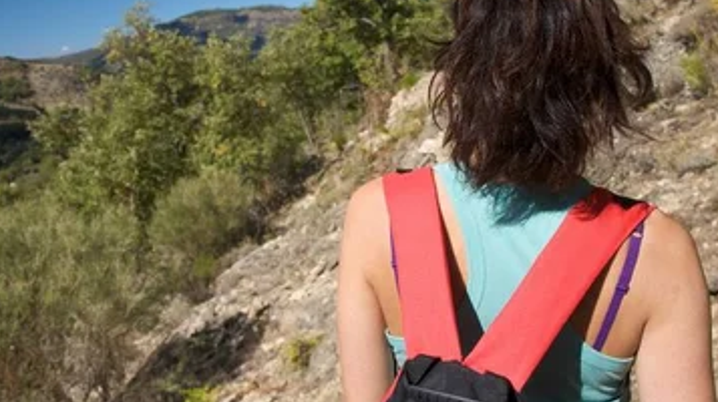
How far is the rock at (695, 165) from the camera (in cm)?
546.9
